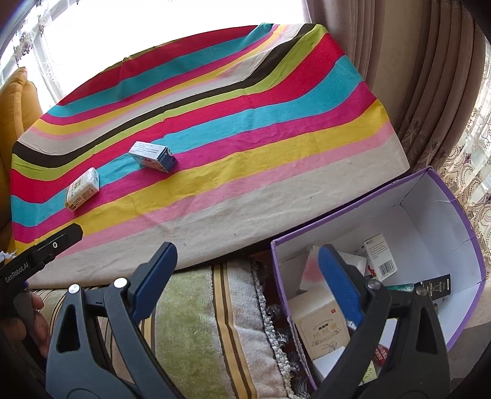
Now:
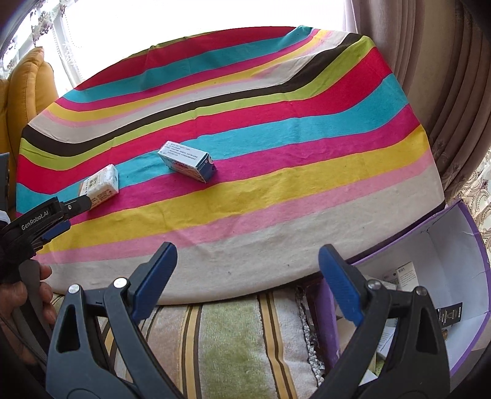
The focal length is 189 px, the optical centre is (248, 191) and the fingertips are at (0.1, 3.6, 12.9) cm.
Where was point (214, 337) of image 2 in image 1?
[169, 301]
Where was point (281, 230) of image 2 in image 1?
[229, 204]
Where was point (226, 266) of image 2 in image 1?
[182, 239]
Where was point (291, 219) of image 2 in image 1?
[238, 195]
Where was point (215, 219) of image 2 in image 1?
[174, 201]
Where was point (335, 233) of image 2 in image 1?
[280, 204]
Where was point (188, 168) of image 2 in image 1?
[152, 161]
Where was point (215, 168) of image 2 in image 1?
[175, 160]
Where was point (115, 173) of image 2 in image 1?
[96, 174]
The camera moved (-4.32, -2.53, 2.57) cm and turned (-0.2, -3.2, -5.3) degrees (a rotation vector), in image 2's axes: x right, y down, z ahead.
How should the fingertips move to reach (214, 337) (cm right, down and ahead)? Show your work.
In image 1: (169, 301)
Lens distortion: too large to triangulate
Estimated depth ≈ 11.3 cm
Right of the camera ≈ -2.7 cm
Down from the camera ≈ 11.4 cm
Offset = (right, down, depth) - fingertips = (-2.7, 11.4, 11.3) - (0.1, 3.6, 12.9) = (-2.8, 7.8, -1.6) cm
Is that point where the fingertips would close? no
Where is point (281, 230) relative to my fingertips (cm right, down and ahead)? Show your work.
In image 1: (229, 204)
Lens distortion: small
Without the rotation = (229, 204) rotated by (0.2, 3.2, 5.3) degrees = (239, 202)
Disparity in x = 239 - 281 = -42 px
Pixels from centre = 239 - 248 = -9 px
Depth = (focal length * move right - pixels from centre * move ahead) / disparity = (189 * (-4.32) - (-9) * 2.57) / (-42) = (-816.48 - (-23.13)) / (-42) = -793.35 / (-42) = 18.9 cm
Right of the camera = (x - centre x) * depth / focal length = (281 - 248) * 18.9 / 189 = 3.3 cm
Down from the camera = (y - centre y) * depth / focal length = (230 - 191) * 18.9 / 189 = 3.9 cm
Offset = (right, down, depth) - fingertips = (3.3, 3.9, 18.9) - (0.1, 3.6, 12.9) = (3.2, 0.3, 6.0) cm
Is that point where the fingertips would close? no
